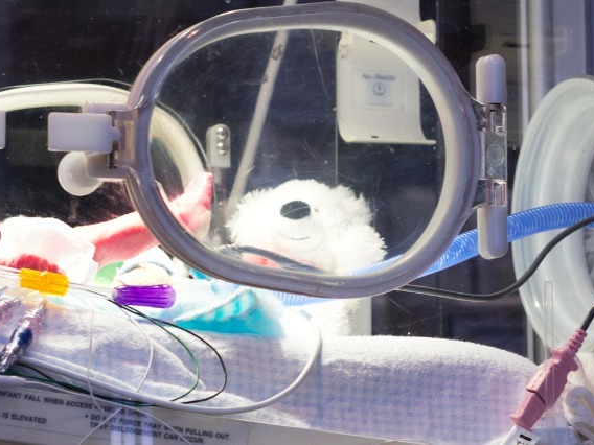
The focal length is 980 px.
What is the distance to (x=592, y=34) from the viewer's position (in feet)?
2.82

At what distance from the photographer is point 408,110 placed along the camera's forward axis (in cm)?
82

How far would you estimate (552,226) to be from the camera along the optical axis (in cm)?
85

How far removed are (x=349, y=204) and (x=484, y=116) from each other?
0.46 feet

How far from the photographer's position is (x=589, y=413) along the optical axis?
2.41ft

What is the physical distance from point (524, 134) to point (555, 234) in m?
0.09

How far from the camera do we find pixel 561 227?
859 millimetres

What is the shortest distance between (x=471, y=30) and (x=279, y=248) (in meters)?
0.25

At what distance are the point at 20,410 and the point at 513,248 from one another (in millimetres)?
425

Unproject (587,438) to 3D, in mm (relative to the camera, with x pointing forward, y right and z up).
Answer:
(736, 223, -166)

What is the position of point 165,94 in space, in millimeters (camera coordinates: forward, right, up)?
(748, -99, 97)

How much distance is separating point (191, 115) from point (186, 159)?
0.13 feet

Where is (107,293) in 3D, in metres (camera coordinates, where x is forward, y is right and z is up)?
(0.82, -0.15, -0.06)

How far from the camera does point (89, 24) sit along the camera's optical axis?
0.84 meters

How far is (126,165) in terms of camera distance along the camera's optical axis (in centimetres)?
72

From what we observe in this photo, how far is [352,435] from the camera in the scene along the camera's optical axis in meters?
0.75

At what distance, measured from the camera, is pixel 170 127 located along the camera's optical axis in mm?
760

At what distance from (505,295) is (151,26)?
15.0 inches
